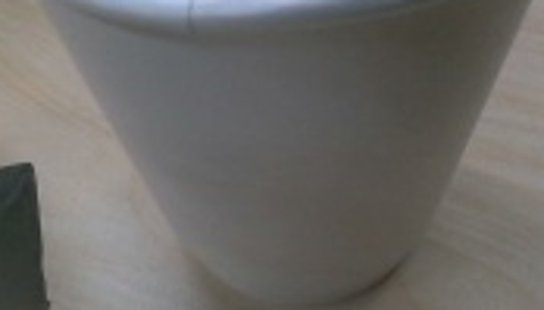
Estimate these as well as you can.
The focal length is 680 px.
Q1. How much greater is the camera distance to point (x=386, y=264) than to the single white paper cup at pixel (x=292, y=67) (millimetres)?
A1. Point (x=386, y=264) is 66 millimetres farther back.

